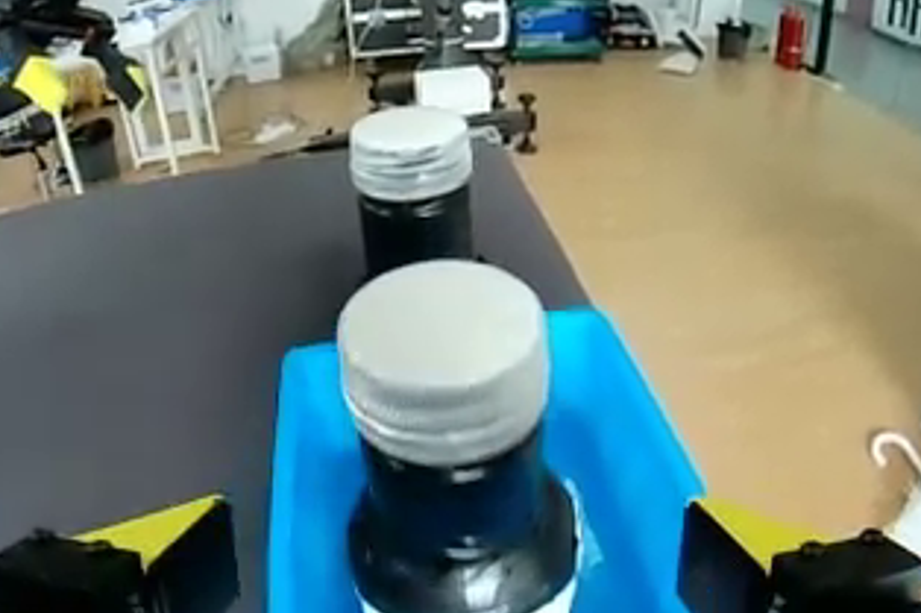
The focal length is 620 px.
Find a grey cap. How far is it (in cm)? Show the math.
Location: (444, 338)
Opposite edges: (341, 363), (547, 363)
Apparent size = 547 - 341 = 206 px
Actual size ≈ 3.8 cm
Distance = focal length × actual size / apparent size = 620 × 3.8 / 206 = 11.4 cm
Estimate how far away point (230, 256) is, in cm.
52.3
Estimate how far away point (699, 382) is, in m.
1.466
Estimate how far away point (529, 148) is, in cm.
259.5
